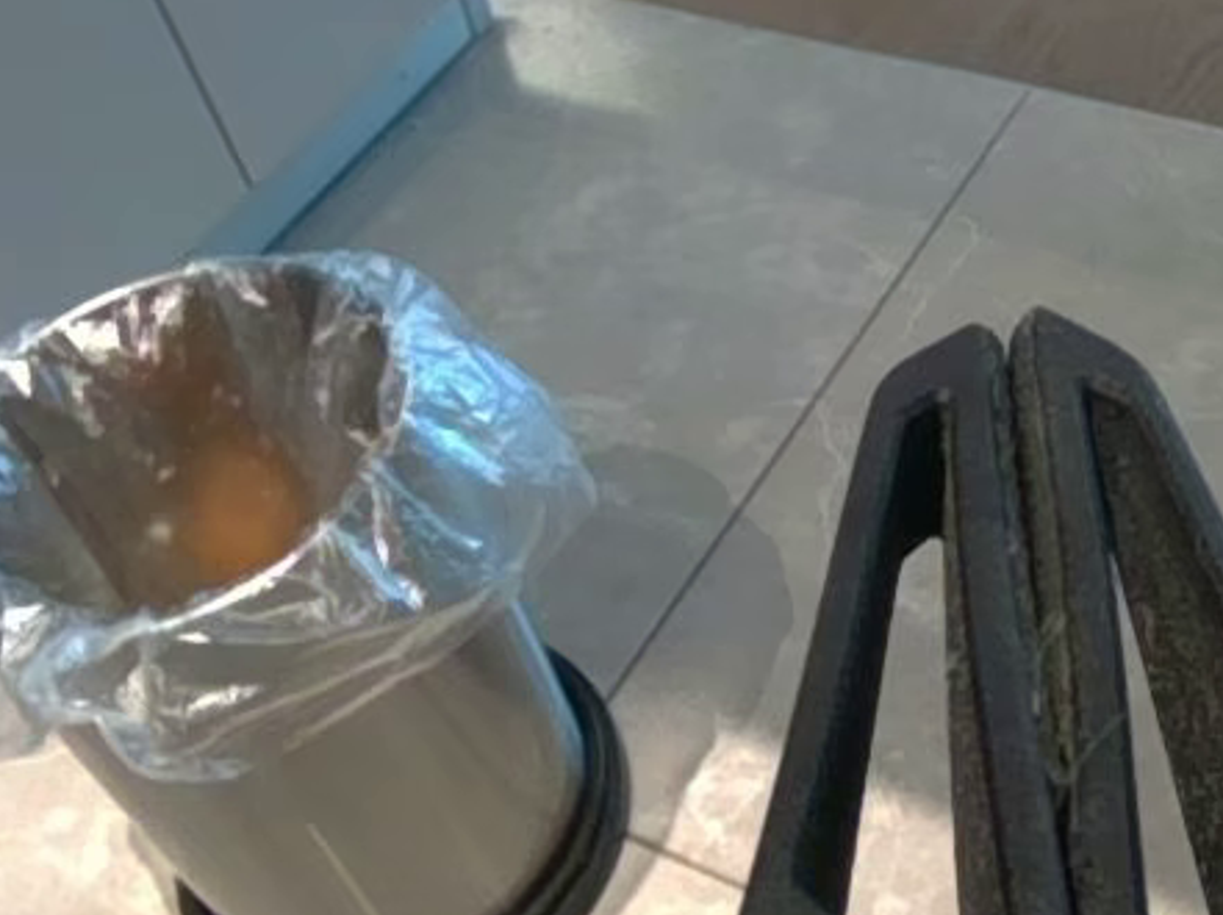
Query: What would the trash bin seen at <250, 492> measure tip to tip? (in centimeters) Format: JSON
Result: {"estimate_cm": 35.9}
Query: I need the width of the trash bin seen at <250, 492>. (in centimeters) Format: JSON
Result: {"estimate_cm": 22.7}
